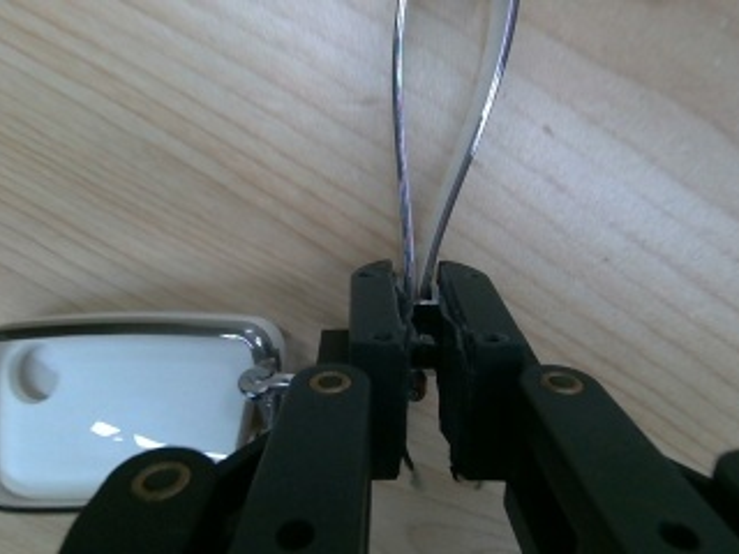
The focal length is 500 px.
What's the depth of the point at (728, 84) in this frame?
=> 4.1 in
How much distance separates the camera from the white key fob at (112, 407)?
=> 4.5 in
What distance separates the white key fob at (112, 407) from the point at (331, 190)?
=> 2.7 in
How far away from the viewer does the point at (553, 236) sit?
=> 4.3 in
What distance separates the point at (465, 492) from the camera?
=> 4.6 in
